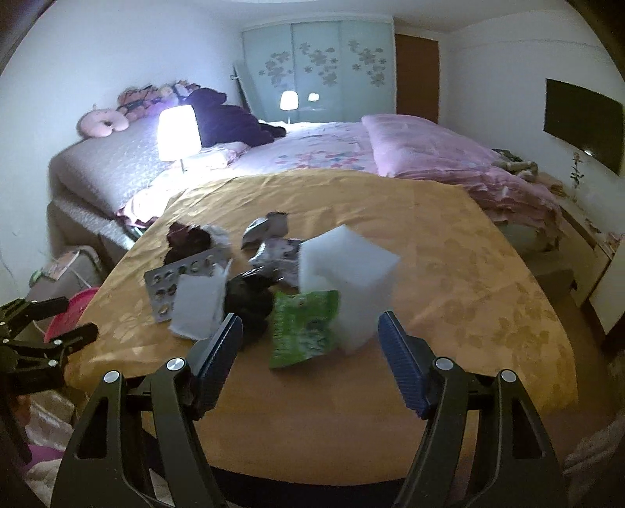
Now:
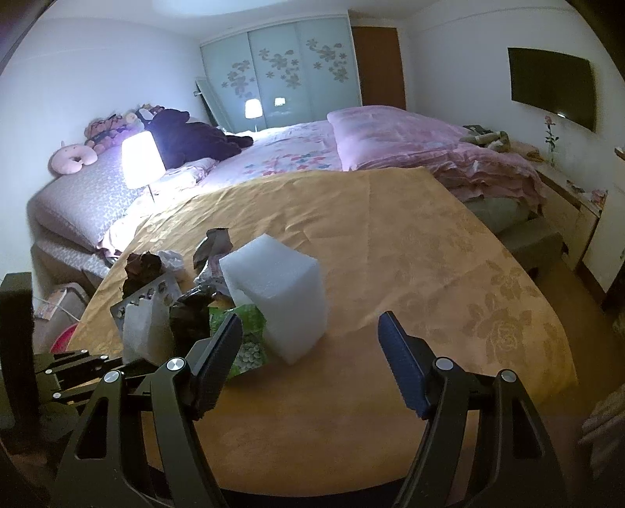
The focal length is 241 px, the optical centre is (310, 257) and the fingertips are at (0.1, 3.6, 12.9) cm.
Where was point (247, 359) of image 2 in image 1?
[312, 346]
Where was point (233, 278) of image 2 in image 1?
[314, 263]
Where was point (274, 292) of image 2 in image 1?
[364, 282]
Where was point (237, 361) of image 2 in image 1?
[302, 347]
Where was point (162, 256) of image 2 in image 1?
[210, 231]
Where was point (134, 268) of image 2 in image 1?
[178, 239]
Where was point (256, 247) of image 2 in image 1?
[341, 236]
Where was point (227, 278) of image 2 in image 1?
[303, 263]
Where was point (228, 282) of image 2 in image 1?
[304, 267]
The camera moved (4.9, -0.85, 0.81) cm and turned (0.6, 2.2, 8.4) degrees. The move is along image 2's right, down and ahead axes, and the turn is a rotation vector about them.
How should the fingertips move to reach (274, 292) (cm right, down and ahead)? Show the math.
Match in image 1: (364, 282)
Lens distortion: small
Corrected for the turn = (364, 282) rotated by (-0.6, -2.2, -8.4) degrees = (358, 277)
Parallax in x = 358 - 274 = 84 px
Pixels from centre = 358 - 310 = 48 px
Depth = (focal length × move right - pixels from centre × move ahead) / parallax = (241 × 4.9 - 48 × 0.81) / 84 = (1180.9 - 38.88) / 84 = 1142.02 / 84 = 13.6 cm
Right of the camera = (x - centre x) × depth / focal length = (274 - 310) × 13.6 / 241 = -2.0 cm
Down from the camera = (y - centre y) × depth / focal length = (292 - 257) × 13.6 / 241 = 2.0 cm
From the fingertips = (right, down, depth) - fingertips = (-2.0, 2.0, 13.6) - (0.1, 3.6, 12.9) = (-2.1, -1.6, 0.7) cm
Between the fingers? maybe
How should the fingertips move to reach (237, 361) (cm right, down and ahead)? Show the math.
Match in image 1: (302, 347)
Lens distortion: too large to triangulate
Depth by eye ≈ 15.3 cm
Right of the camera ≈ -5.2 cm
Down from the camera ≈ 7.3 cm
From the fingertips = (right, down, depth) - fingertips = (-5.2, 7.3, 15.3) - (0.1, 3.6, 12.9) = (-5.3, 3.7, 2.4) cm
Between the fingers? no
